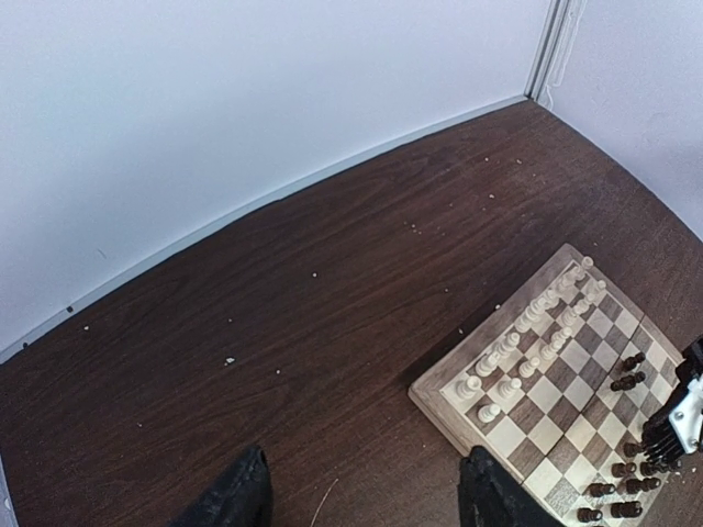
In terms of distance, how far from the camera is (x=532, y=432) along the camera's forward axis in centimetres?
30.7

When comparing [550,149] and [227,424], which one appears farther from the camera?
[550,149]

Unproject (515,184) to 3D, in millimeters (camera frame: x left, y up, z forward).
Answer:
(-238, 137, 526)

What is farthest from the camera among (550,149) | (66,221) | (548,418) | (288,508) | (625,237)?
(550,149)

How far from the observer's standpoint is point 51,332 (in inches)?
14.80

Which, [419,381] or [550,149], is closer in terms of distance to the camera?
[419,381]

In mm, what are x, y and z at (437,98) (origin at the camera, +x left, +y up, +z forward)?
(-132, 304, 582)

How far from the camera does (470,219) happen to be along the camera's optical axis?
48.4 centimetres

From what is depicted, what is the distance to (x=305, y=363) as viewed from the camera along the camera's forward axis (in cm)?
37.2

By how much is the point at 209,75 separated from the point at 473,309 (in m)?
0.40

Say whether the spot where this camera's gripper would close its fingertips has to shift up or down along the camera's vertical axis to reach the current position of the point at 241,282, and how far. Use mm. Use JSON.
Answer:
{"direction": "up", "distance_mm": 43}

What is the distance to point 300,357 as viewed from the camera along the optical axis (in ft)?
1.23

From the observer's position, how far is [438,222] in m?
0.48

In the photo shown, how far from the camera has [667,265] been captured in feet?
1.48

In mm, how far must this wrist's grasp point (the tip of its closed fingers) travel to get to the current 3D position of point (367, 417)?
264

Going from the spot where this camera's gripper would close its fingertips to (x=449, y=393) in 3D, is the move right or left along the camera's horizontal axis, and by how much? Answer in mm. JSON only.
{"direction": "right", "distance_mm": 83}

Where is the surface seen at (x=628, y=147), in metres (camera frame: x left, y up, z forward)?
(-0.549, 0.260, 0.595)

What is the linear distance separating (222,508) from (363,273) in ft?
1.23

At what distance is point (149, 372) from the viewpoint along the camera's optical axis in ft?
1.17

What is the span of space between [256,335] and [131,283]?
19.7 centimetres

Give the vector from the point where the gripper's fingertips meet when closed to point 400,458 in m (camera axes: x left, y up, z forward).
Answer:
(-0.036, -0.121, 0.228)

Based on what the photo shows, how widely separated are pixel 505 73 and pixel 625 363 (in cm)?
58.3

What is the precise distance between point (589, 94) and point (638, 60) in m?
0.14

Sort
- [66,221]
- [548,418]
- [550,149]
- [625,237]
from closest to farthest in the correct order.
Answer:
[548,418]
[66,221]
[625,237]
[550,149]

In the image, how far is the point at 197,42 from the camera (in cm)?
30.5

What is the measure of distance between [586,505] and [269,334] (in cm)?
37.3

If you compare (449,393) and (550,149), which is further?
(550,149)
